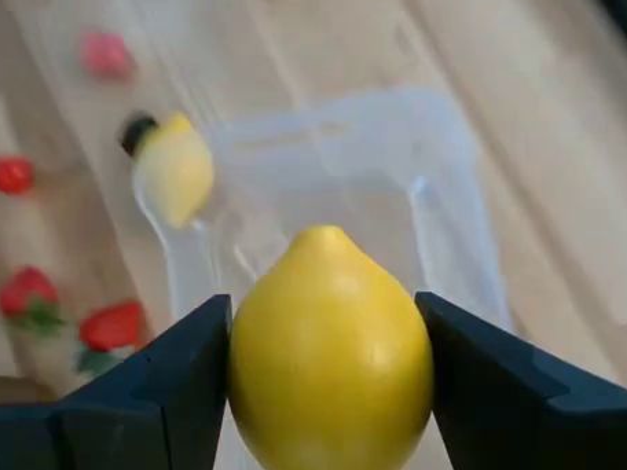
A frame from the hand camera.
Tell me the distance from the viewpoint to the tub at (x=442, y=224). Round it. 26 centimeters
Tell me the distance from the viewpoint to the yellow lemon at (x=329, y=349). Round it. 8 centimeters
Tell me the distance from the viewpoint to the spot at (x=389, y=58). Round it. 28 centimeters
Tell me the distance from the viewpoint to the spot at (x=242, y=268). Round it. 26 centimeters
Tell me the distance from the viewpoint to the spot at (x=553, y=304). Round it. 25 centimeters
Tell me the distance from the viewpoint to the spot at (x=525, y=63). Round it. 27 centimeters
